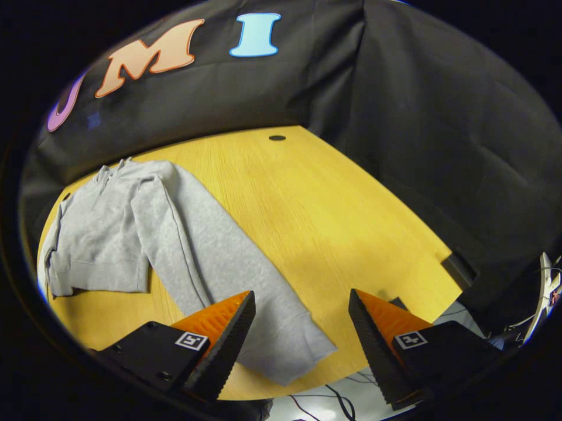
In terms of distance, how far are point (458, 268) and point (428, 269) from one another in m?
0.060

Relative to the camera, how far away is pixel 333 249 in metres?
0.261

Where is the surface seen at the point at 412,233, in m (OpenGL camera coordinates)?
(0.235, -0.047, -0.277)

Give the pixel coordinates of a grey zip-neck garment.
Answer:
(103,234)

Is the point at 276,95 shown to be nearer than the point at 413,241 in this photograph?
No

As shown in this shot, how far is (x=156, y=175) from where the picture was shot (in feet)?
0.891

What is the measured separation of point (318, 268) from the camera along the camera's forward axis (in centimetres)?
23.8

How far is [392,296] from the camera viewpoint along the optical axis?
193mm

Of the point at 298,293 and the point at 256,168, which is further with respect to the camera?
the point at 256,168

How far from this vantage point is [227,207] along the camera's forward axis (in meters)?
0.335

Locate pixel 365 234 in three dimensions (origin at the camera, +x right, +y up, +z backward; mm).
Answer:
(136, -44, -282)

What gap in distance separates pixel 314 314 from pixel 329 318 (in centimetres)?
2.0

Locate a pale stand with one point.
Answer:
[546, 281]

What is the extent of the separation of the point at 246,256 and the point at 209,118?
1.967 ft

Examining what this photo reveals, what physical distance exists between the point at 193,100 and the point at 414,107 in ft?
2.625

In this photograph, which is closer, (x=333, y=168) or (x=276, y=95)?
(x=333, y=168)

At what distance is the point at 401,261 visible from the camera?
23.6cm

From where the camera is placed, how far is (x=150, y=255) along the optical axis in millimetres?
228

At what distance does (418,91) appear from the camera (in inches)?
16.13

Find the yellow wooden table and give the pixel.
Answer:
(326, 210)
